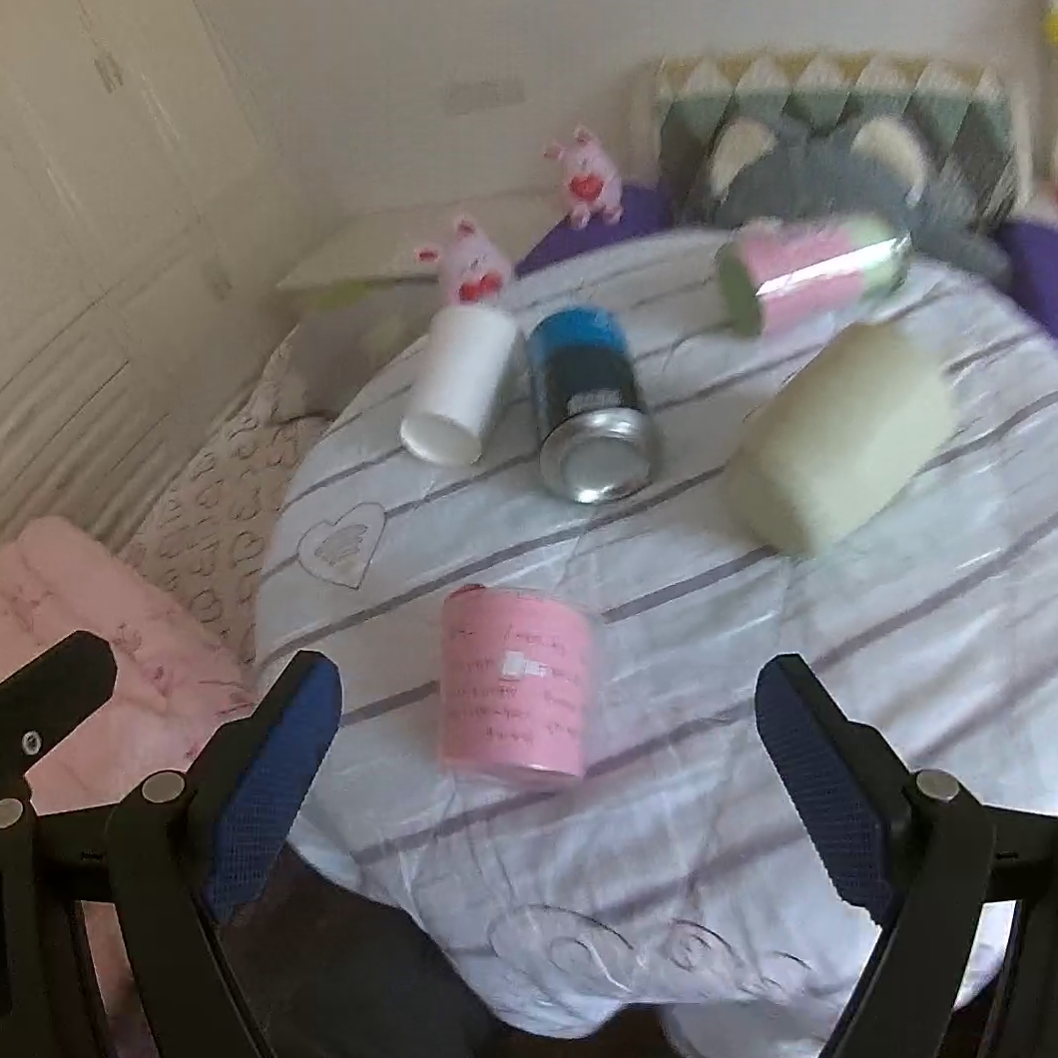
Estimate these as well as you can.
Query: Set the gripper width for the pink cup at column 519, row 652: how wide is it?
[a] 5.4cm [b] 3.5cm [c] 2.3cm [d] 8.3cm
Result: a
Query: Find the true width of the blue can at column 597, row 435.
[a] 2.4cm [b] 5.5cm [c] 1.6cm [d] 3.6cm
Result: b
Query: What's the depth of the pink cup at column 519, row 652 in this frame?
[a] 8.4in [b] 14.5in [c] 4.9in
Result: a
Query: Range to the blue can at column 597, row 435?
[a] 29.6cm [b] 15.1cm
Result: a
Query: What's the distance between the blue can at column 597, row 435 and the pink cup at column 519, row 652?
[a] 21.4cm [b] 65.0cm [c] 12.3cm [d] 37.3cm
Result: c
